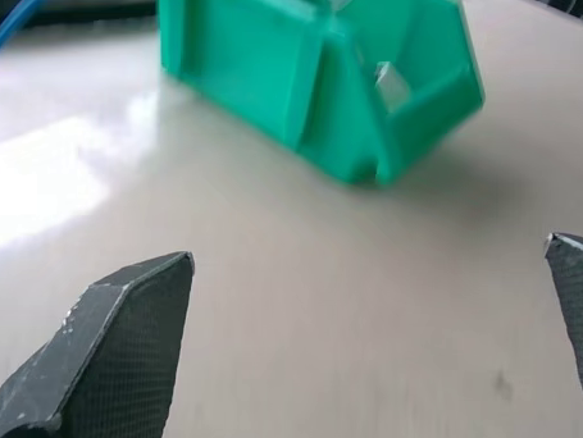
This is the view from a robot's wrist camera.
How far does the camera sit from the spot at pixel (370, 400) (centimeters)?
Close to 16.1 cm.
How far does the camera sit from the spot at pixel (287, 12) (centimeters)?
Close to 24.3 cm.
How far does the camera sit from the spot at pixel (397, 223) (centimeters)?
Close to 23.7 cm.
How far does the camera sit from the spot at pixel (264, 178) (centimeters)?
Close to 24.4 cm.
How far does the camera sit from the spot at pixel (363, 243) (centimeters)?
Close to 22.2 cm.
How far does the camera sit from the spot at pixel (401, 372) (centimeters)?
Close to 17.1 cm.
